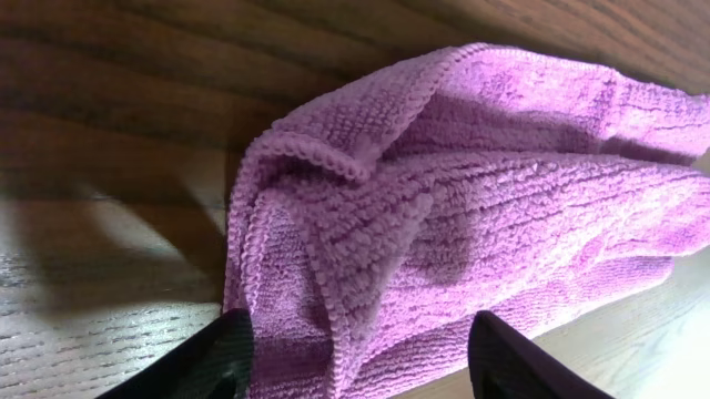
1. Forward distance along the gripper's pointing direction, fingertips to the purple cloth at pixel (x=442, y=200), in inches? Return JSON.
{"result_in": 0.5}
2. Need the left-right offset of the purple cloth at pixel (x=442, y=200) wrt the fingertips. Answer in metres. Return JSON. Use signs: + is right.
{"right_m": 0.022}
